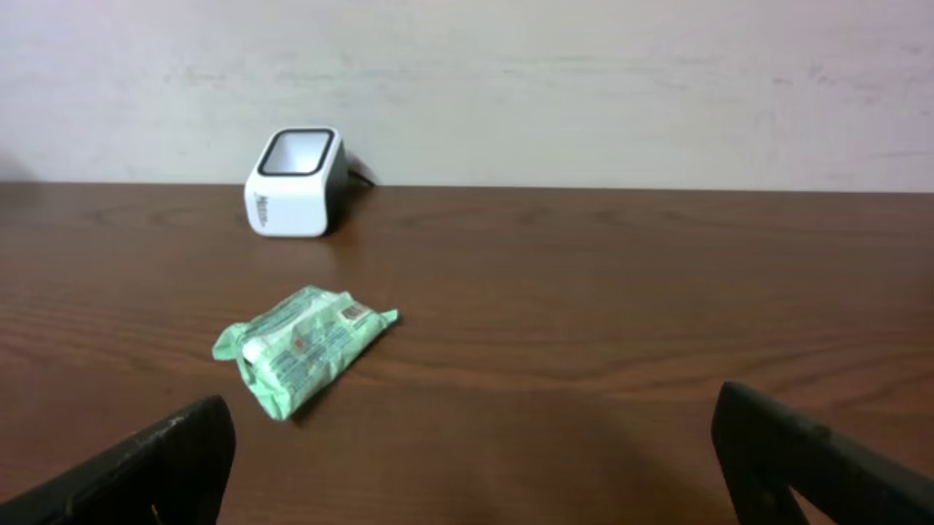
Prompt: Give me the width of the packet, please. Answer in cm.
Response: about 6.4cm

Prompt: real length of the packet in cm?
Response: about 9.8cm

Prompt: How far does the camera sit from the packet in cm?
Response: about 30.5cm

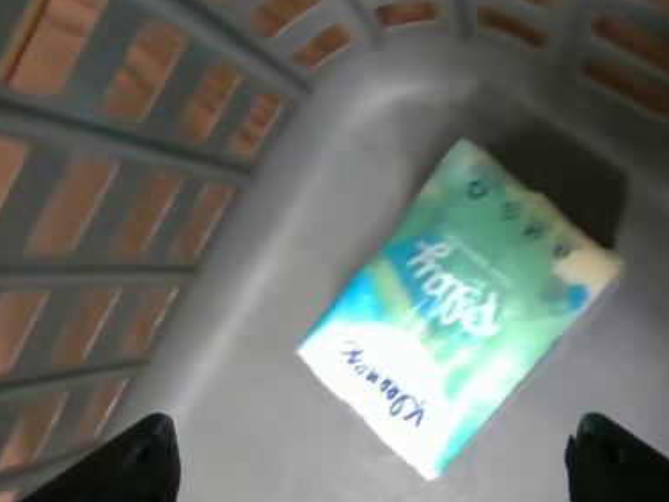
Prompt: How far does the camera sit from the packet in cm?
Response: about 14.1cm

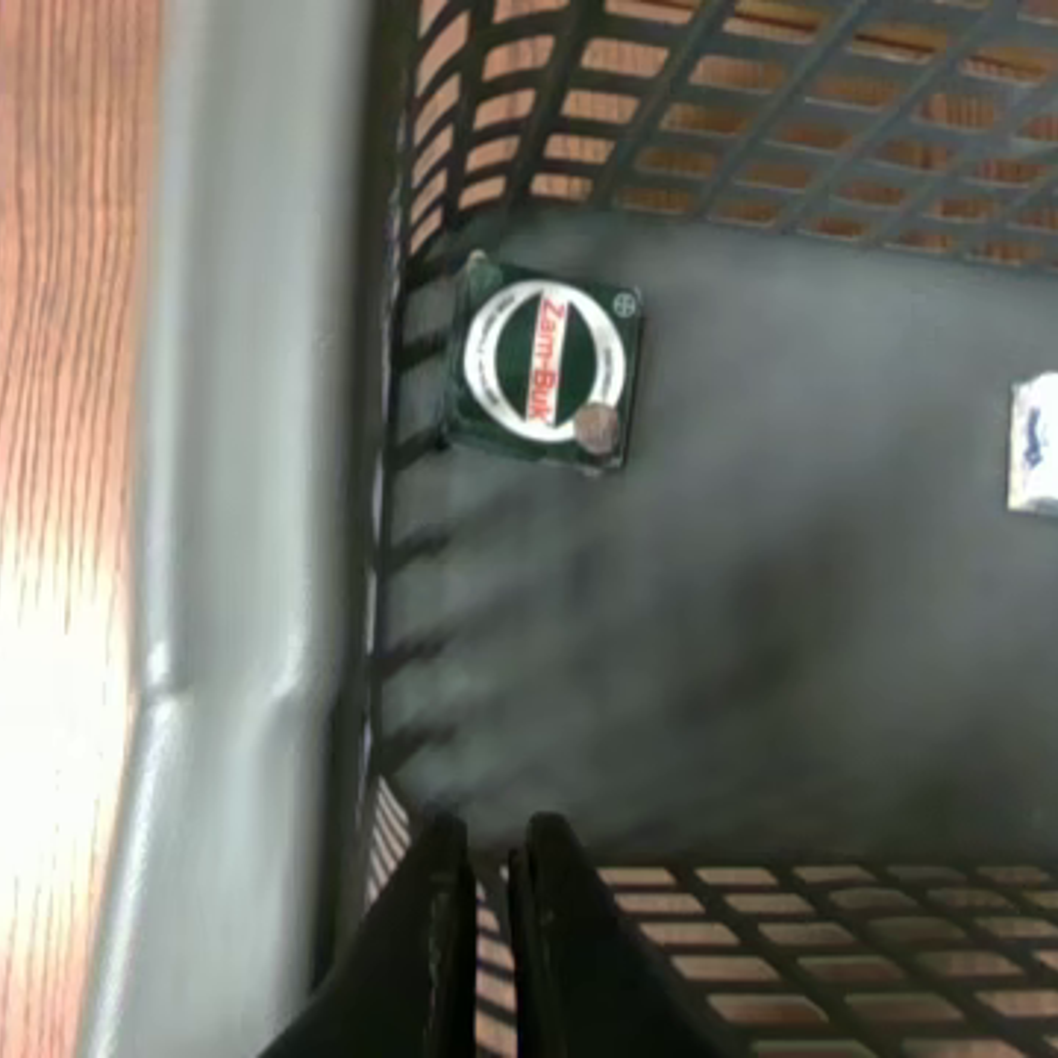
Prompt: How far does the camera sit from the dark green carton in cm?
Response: about 31.4cm

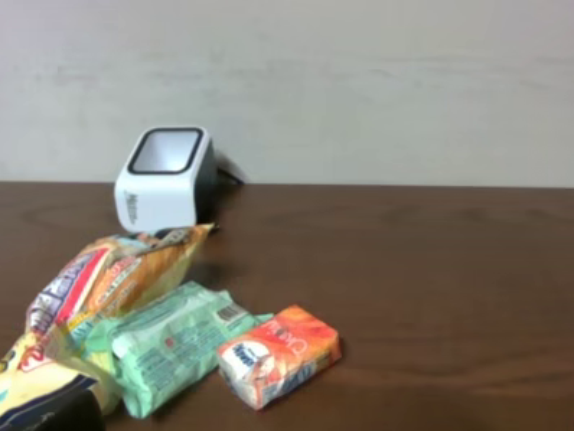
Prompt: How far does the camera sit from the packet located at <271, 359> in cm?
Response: about 30.0cm

